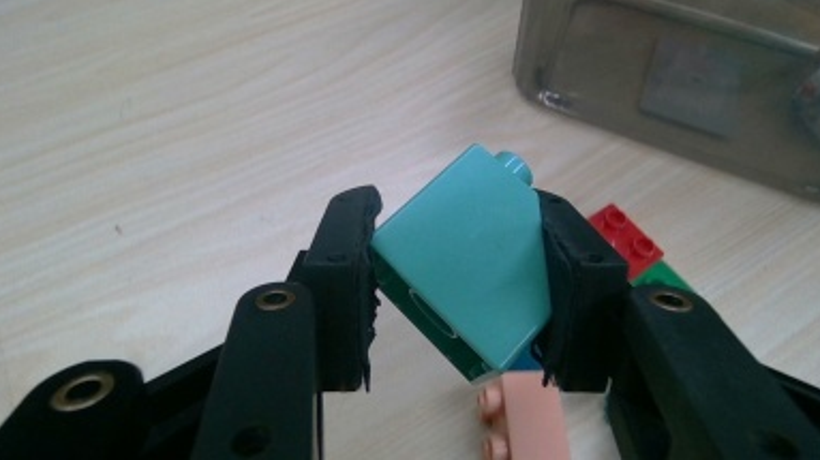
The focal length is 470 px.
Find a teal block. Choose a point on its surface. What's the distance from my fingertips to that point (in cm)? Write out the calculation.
Where the fingertips would meet: pixel (446, 234), depth ≈ 11.4 cm
Teal block: pixel (459, 242), depth ≈ 9.1 cm
Forward = object depth - fingertip depth = 9.1 - 11.4 = -2.3 cm
Right of the fingertips ≈ 0.1 cm
Down from the fingertips ≈ 0.0 cm
Total distance = √(forward² + right² + down²) = √((-2.3)² + 0.1² + 0.0²) = 2.3 cm
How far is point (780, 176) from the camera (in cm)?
24.0
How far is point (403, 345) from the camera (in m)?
0.198
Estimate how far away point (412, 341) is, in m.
0.199
